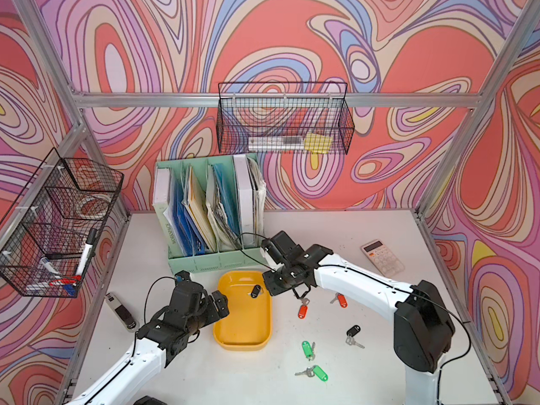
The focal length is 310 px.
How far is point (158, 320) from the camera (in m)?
0.654
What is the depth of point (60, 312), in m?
0.884
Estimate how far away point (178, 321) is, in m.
0.638
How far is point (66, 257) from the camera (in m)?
0.756
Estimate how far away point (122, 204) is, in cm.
121.2
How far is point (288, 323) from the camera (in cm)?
93.8
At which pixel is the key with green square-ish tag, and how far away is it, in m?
(315, 371), 0.848 m
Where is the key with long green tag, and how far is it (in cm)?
(309, 349), 88.7 cm
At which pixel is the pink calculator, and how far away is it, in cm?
(378, 251), 108.8 cm
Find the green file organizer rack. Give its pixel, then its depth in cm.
(210, 210), 92.6 cm
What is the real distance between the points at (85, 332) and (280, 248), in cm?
69.7
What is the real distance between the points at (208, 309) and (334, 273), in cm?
32.7
